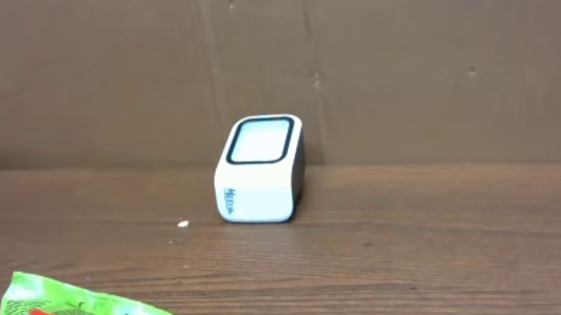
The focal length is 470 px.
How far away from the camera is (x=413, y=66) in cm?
57.2

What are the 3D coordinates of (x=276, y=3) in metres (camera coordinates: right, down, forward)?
(-0.004, -0.191, 0.595)

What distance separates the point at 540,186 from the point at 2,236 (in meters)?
0.648

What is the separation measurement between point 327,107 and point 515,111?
9.14 inches

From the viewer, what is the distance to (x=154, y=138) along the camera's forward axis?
733 millimetres

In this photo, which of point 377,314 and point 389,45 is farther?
point 389,45

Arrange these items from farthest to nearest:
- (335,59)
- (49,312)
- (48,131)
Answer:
(48,131)
(335,59)
(49,312)

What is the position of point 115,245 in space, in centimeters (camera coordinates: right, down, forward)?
(-18.5, 9.9, 52.6)

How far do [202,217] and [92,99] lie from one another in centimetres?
31.3

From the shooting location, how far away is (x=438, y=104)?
22.82 inches

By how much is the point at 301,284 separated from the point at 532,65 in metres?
0.367

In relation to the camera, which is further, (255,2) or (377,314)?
(255,2)

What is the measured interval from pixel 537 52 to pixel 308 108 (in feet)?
0.923

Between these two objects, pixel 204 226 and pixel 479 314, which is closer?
pixel 479 314

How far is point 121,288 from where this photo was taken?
446mm

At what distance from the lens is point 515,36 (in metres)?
0.524

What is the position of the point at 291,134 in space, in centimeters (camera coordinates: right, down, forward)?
(1.3, -2.6, 54.7)

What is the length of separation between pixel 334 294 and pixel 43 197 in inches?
19.64

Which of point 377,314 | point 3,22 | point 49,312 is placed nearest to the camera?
point 49,312

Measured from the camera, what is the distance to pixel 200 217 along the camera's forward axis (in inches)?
22.04

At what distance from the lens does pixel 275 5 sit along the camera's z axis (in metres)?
0.596

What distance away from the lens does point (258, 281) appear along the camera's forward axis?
42.6 cm

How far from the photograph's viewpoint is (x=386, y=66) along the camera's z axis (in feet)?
1.912
